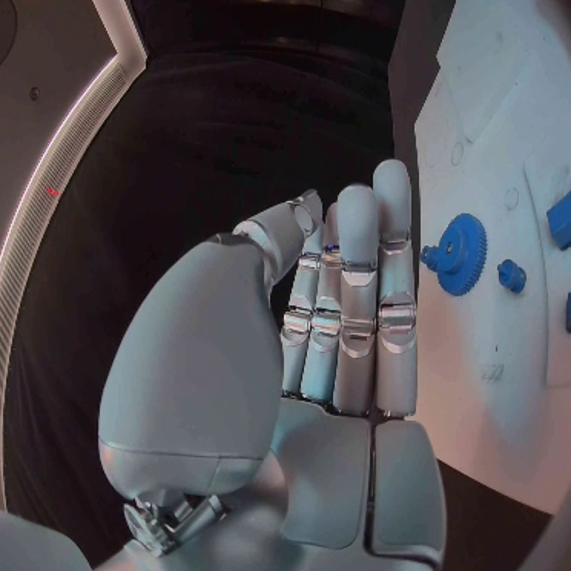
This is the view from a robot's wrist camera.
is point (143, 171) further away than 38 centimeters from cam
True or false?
true

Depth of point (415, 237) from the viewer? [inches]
10.4

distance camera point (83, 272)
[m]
0.631

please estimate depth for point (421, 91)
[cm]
27.0

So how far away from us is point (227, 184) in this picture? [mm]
748

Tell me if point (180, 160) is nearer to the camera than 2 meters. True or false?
true

